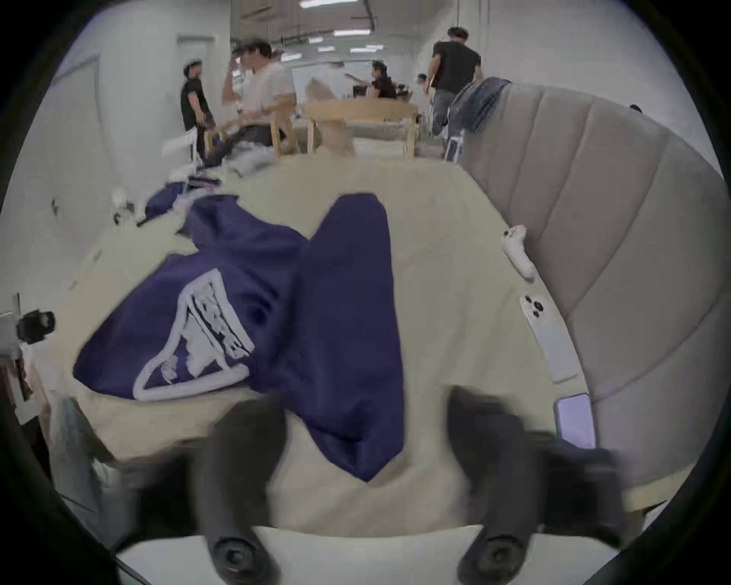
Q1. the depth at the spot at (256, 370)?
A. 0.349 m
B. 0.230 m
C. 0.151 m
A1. B. 0.230 m

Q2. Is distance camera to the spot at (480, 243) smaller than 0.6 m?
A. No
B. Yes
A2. B. Yes

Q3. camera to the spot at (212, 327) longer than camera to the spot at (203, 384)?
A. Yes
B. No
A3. A. Yes

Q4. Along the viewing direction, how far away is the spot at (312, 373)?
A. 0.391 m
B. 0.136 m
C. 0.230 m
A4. C. 0.230 m

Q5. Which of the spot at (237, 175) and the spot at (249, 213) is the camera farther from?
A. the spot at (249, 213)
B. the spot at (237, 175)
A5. B. the spot at (237, 175)

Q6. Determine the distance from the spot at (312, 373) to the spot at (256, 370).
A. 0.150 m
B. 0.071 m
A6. B. 0.071 m

